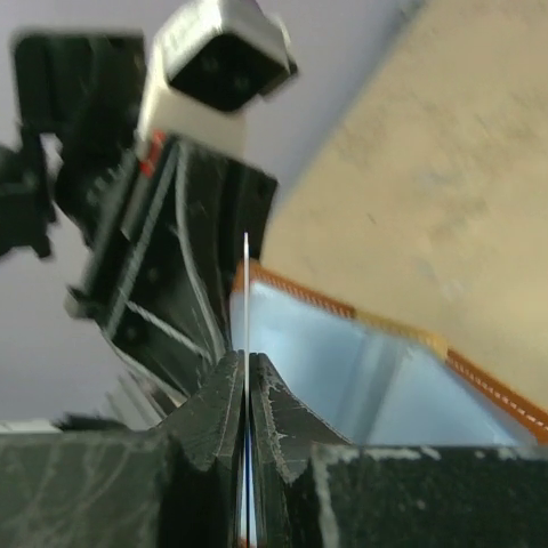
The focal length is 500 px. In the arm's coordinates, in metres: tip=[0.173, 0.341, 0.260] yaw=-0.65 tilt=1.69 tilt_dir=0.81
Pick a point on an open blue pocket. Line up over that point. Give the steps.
Open blue pocket: at (367, 365)
Spot straight below the gripper: below the image
Error right in the image ≈ 0.029 m
Error up in the image ≈ -0.005 m (measured parallel to the ground, though from here the point appears above the landing spot)
Image right, in the arm's axes = (cos(yaw), sin(yaw)) = (cos(-0.65), sin(-0.65)) = (0.796, -0.605)
Image up, in the arm's axes = (-sin(yaw), cos(yaw)) = (0.605, 0.796)
Move = error right × image right + error up × image up = 0.029 × (0.796, -0.605) + (-0.005) × (0.605, 0.796) = (0.020, -0.022) m
New position = tip + move = (0.173, 0.341) + (0.020, -0.022) = (0.193, 0.319) m
Distance to move = √(0.020² + (-0.022)²) = 0.030 m
Lined up to begin with (within 0.02 m)? 0.030 ≥ 0.02, so no
